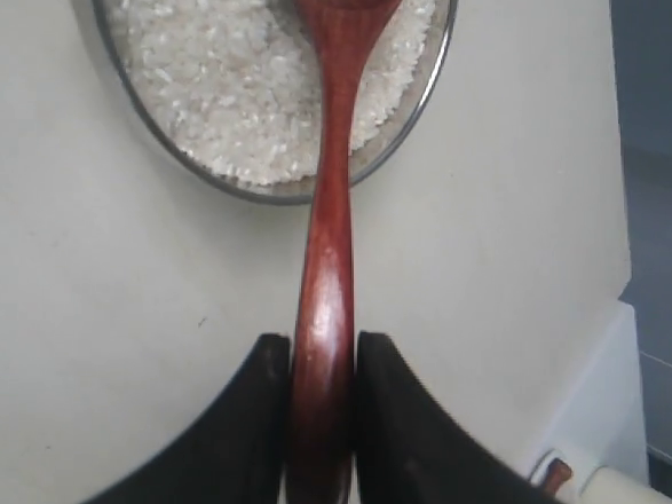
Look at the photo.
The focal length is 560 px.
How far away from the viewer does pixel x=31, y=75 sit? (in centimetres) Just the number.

18.3

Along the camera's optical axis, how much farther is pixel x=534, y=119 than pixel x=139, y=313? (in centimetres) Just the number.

17.8

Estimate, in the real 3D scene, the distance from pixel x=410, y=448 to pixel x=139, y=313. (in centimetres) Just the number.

18.9

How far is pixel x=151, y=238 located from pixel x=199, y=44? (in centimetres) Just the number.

10.0

